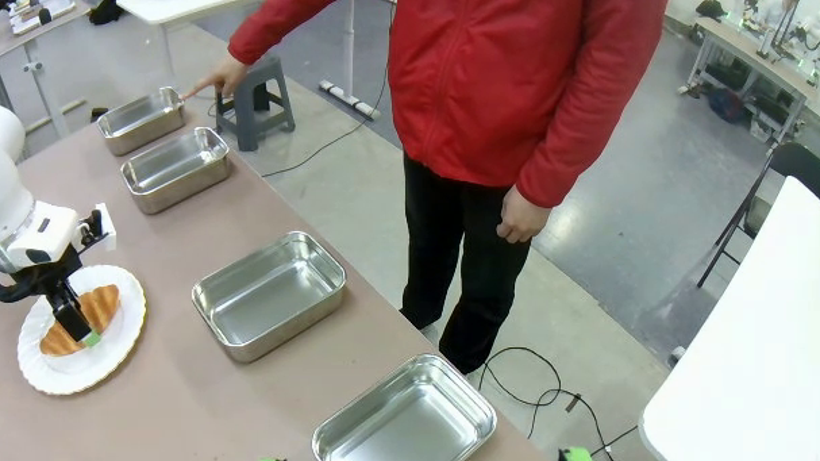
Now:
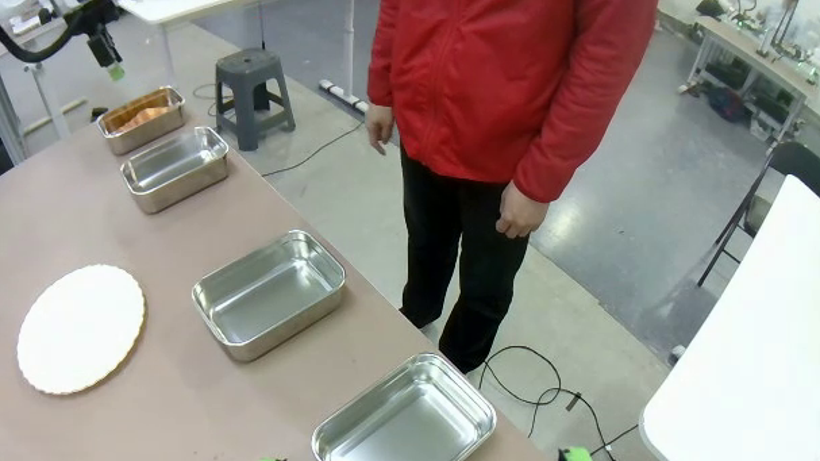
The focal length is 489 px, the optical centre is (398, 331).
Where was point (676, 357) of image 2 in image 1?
[675, 358]
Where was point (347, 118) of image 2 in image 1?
[347, 118]
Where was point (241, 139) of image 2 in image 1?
[241, 140]
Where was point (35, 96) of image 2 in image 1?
[35, 96]
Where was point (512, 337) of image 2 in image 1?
[512, 338]
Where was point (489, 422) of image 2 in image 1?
[490, 423]
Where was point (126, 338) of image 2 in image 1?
[126, 339]
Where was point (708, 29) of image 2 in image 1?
[708, 30]
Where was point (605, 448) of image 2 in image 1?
[605, 449]
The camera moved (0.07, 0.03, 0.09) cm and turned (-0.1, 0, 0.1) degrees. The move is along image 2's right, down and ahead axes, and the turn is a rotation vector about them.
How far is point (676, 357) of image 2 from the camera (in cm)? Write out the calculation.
In image 1: (675, 358)
Lens distortion: too large to triangulate
Depth ≈ 171.9 cm
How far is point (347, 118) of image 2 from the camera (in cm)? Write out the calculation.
In image 1: (347, 118)
Lens distortion: too large to triangulate
Depth ≈ 250.1 cm
